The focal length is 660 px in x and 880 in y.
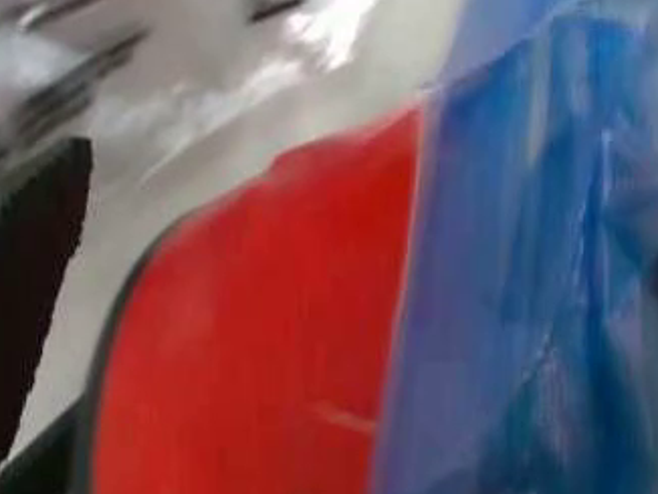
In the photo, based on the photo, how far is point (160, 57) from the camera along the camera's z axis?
0.35 m

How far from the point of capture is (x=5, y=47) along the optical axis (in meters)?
0.29

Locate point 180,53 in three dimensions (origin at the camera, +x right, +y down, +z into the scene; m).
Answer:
(-0.084, -0.082, 0.362)

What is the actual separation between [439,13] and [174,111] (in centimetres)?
42.1

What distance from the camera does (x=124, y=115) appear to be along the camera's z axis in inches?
13.75

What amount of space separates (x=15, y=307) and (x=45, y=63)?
0.24 m

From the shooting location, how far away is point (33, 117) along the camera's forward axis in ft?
1.01

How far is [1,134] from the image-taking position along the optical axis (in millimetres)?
297

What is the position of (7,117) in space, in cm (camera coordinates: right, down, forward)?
(-15.2, -4.5, 29.8)

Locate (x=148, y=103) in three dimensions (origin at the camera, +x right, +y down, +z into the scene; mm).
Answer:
(-101, -60, 359)

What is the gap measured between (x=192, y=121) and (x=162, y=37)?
4.6 cm

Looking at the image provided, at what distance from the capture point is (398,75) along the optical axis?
68.4 centimetres

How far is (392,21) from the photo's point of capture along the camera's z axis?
2.088 ft

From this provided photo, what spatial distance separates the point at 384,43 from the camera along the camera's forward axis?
2.095 feet

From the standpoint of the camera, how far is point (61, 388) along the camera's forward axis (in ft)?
1.44
